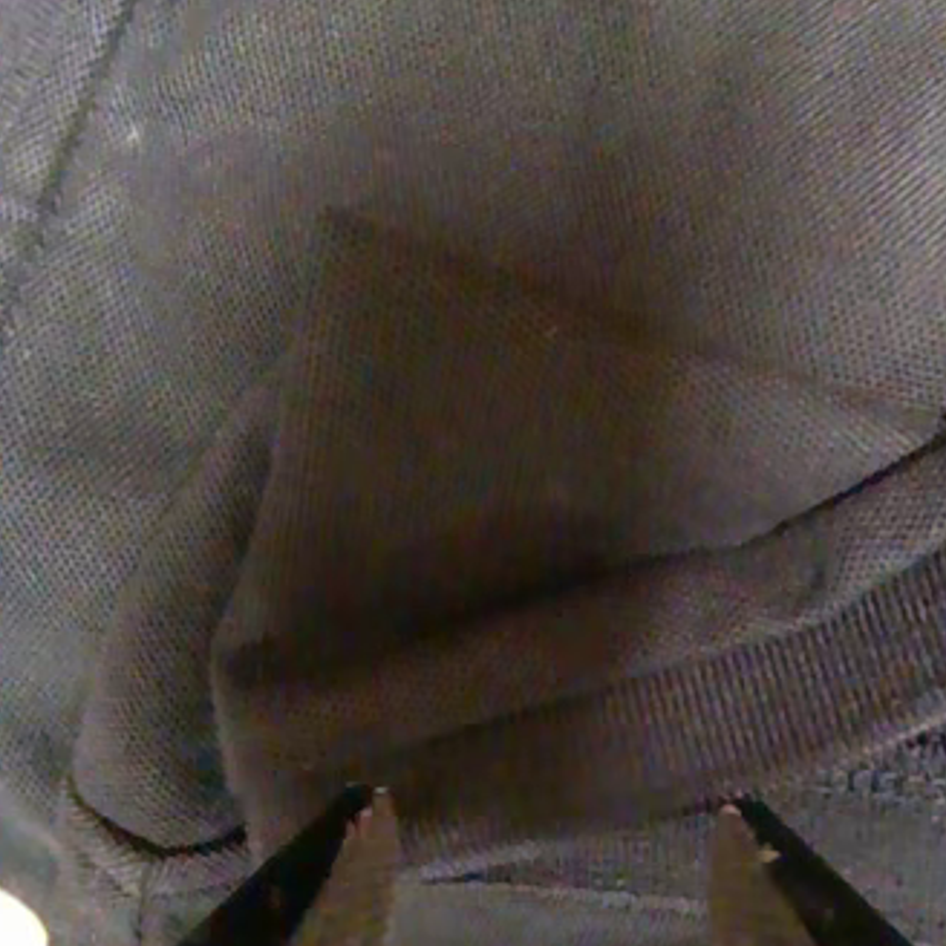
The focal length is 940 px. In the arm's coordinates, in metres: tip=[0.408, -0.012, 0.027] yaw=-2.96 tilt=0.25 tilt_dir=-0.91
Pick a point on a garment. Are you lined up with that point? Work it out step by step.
Garment: pixel (572, 405)
Where the gripper would land: (559, 800)
Offset right in the picture ≈ 0.000 m
Offset up in the picture ≈ 0.042 m
Picture right, in the arm's axes = (cos(yaw), sin(yaw)) = (cos(-2.96), sin(-2.96)) = (-0.984, -0.181)
Picture up, in the arm's axes = (-sin(yaw), cos(yaw)) = (0.181, -0.984)
Move = offset right * picture right + offset up * picture up = 0.000 * (-0.984, -0.181) + 0.042 * (0.181, -0.984) = (0.008, -0.041) m
Goal = tip + move = (0.408, -0.012) + (0.008, -0.041) = (0.416, -0.053) m
Distance to move = sqrt(0.008^2 + (-0.041)^2) = 0.042 m
Lined up (within 0.02 m)? 0.042 >= 0.02, so no
